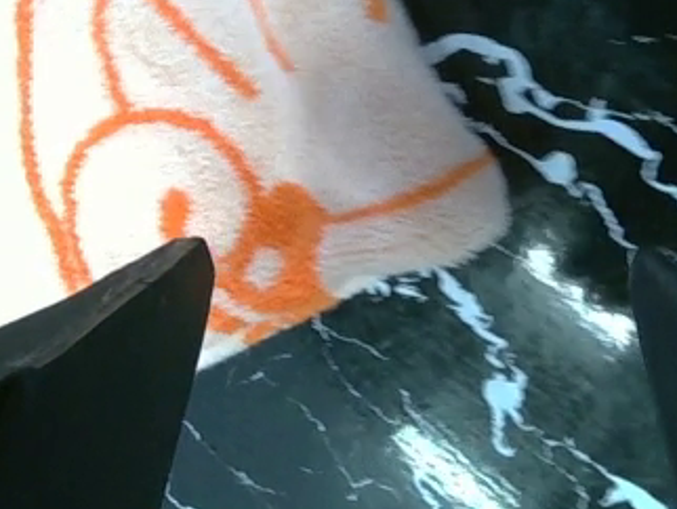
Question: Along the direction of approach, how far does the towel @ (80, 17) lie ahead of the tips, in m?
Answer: It's 0.066 m.

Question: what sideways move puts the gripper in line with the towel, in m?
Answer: Close to 0.080 m left.

